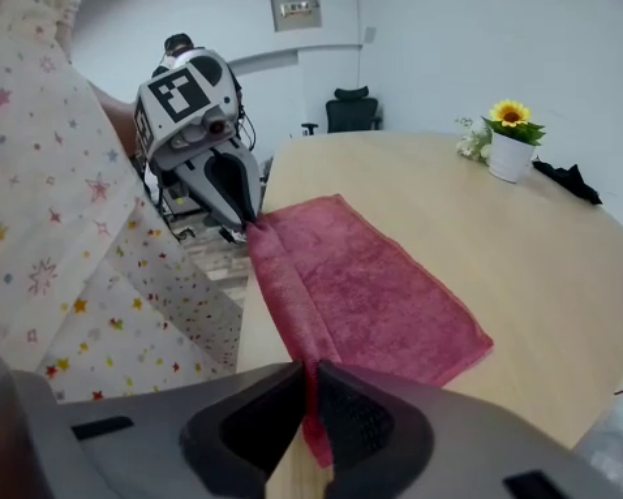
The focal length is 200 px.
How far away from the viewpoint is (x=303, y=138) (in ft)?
2.381

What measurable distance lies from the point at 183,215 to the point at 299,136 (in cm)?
167.2

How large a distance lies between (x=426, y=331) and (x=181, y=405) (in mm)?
152

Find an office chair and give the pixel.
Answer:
(349,108)

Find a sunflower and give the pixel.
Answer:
[508,142]

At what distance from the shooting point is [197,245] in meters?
1.655

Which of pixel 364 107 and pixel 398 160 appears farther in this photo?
pixel 364 107

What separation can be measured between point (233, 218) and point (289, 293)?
0.115 m

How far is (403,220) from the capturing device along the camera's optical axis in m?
0.237

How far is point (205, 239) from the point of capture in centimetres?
171.2

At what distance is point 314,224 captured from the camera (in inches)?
9.74

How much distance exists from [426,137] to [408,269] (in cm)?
74.5

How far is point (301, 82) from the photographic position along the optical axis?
69.89 inches

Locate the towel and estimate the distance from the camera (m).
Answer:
(366,287), 0.165 m

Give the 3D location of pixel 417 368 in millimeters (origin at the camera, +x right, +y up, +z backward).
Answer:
(72, -79, -110)

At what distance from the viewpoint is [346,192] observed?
312 mm

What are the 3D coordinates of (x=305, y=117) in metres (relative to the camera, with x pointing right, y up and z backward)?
(-0.067, 1.468, -2.001)

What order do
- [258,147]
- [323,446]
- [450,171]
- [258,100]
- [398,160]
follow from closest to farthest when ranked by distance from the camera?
[323,446] < [450,171] < [398,160] < [258,100] < [258,147]

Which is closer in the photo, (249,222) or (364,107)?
(249,222)

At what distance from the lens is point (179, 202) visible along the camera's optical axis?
6.688ft
